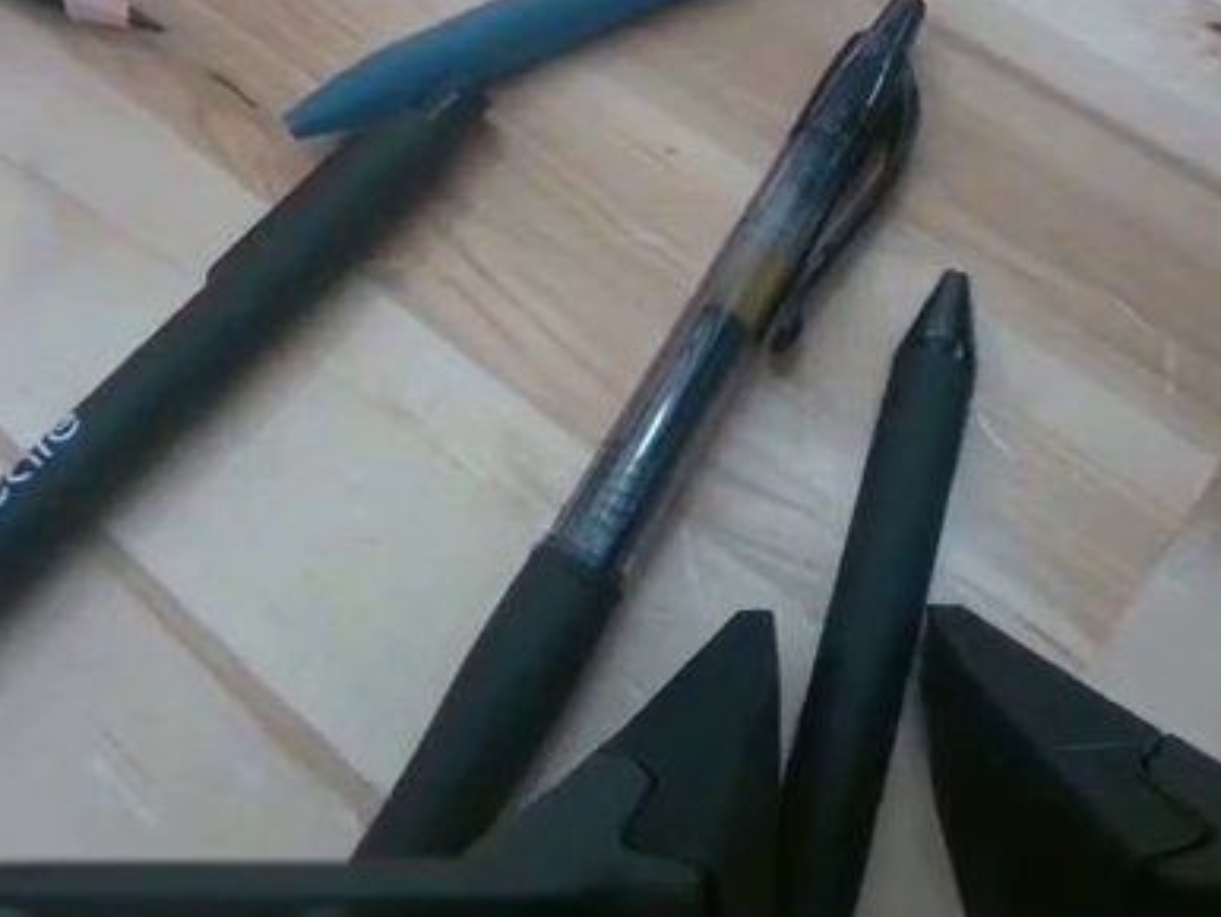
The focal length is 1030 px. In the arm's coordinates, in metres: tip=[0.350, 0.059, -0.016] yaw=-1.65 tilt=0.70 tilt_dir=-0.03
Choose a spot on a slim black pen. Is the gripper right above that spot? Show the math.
Slim black pen: pixel (899, 479)
Going straight down, the gripper lands at: (854, 638)
Gap right in the picture ≈ 0.006 m
Gap up in the picture ≈ 0.018 m
Picture right, in the arm's axes = (cos(yaw), sin(yaw)) = (cos(-1.65), sin(-1.65)) = (-0.079, -0.997)
Picture up, in the arm's axes = (-sin(yaw), cos(yaw)) = (0.997, -0.079)
Move = gap right · picture right + gap up · picture up = 0.006 · (-0.079, -0.997) + 0.018 · (0.997, -0.079) = (0.017, -0.007) m
New position = tip + move = (0.350, 0.059) + (0.017, -0.007) = (0.367, 0.052) m
Distance to move = √(0.017² + (-0.007)²) = 0.018 m
Lined up (within 0.02 m)? 0.018 < 0.02, so yes
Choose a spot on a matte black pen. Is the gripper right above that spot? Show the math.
Matte black pen: pixel (121, 441)
Going straight down, the gripper lands at: (854, 638)
Gap right in the picture ≈ -0.085 m
Gap up in the picture ≈ 0.023 m
Picture right, in the arm's axes = (cos(yaw), sin(yaw)) = (cos(-1.65), sin(-1.65)) = (-0.079, -0.997)
Picture up, in the arm's axes = (-sin(yaw), cos(yaw)) = (0.997, -0.079)
Move = gap right · picture right + gap up · picture up = -0.085 · (-0.079, -0.997) + 0.023 · (0.997, -0.079) = (0.030, 0.083) m
New position = tip + move = (0.350, 0.059) + (0.030, 0.083) = (0.380, 0.142) m
Distance to move = √(0.030² + 0.083²) = 0.088 m
Lined up (within 0.02 m)? 0.088 ≥ 0.02, so no
